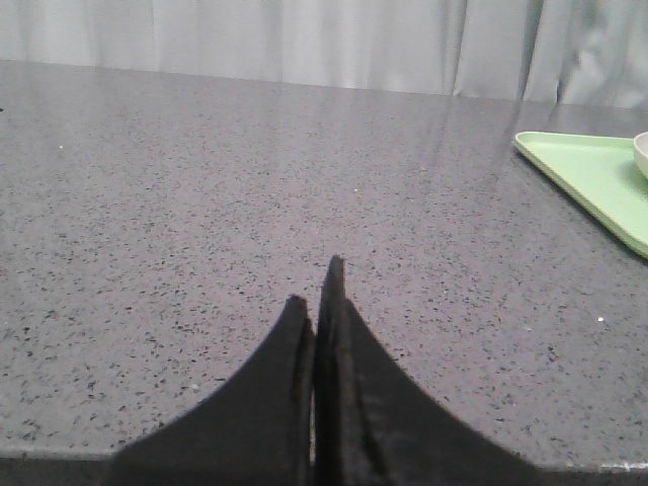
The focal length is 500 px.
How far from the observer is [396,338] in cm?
23.7

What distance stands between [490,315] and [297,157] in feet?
0.81

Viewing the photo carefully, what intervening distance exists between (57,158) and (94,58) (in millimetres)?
383

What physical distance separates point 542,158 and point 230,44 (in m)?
0.47

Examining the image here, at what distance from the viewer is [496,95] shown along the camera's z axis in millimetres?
772

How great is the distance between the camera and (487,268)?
301mm

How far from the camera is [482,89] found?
76.7 cm

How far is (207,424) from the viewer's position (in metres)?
0.07

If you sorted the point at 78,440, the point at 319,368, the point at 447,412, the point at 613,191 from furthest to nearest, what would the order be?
the point at 613,191, the point at 78,440, the point at 319,368, the point at 447,412

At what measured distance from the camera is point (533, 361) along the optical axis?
230 millimetres

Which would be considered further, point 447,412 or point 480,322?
point 480,322

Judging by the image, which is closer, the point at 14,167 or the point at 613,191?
the point at 14,167

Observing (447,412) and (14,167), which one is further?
(14,167)

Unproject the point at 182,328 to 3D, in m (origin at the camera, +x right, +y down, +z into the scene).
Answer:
(-0.066, 0.050, 0.231)

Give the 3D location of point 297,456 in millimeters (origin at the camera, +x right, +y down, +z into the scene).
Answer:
(-4, 32, 67)

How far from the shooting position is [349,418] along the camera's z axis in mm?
73

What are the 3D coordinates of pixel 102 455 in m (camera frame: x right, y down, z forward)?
(-0.076, 0.080, 0.171)

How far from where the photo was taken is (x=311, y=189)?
0.39 metres

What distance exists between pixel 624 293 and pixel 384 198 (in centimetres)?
16.8

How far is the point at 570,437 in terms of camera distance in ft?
0.63

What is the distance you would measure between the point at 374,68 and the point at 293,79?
4.85 inches

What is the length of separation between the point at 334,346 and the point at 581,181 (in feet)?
1.38

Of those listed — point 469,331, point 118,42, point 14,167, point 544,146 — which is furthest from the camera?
point 118,42
